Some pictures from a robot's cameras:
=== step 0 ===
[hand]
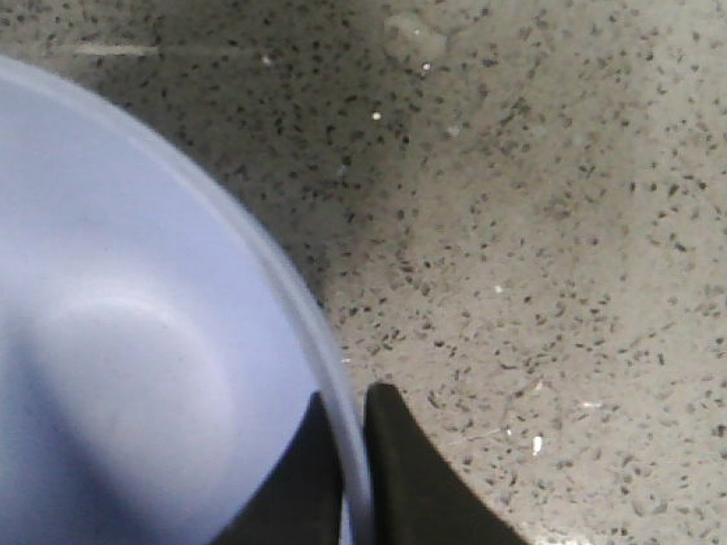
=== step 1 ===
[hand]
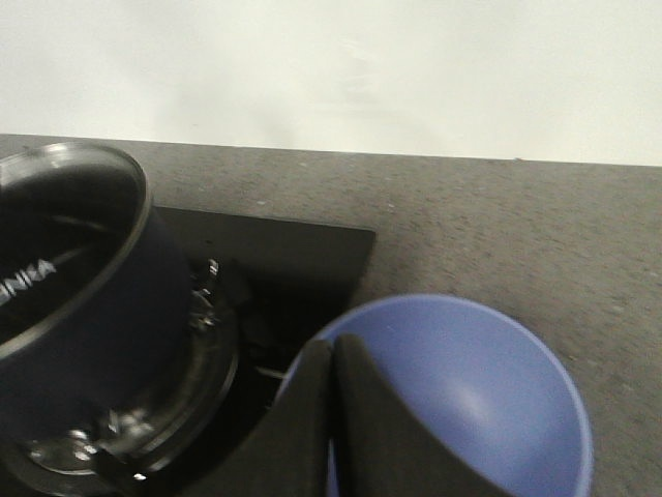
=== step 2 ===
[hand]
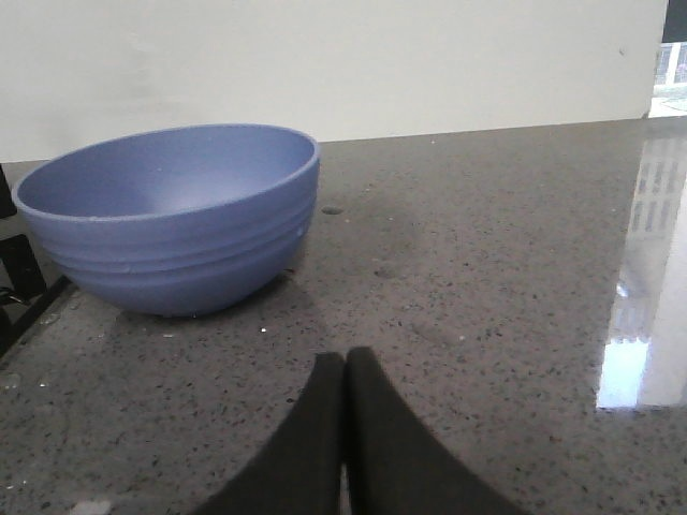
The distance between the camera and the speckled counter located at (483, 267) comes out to 30 centimetres.
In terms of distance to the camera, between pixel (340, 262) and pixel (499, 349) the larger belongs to pixel (340, 262).
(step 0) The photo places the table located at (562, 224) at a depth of 16 centimetres.
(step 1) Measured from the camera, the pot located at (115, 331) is 26 centimetres away.
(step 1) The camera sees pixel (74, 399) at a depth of 26 centimetres.
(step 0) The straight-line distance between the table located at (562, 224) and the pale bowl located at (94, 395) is 12 centimetres.
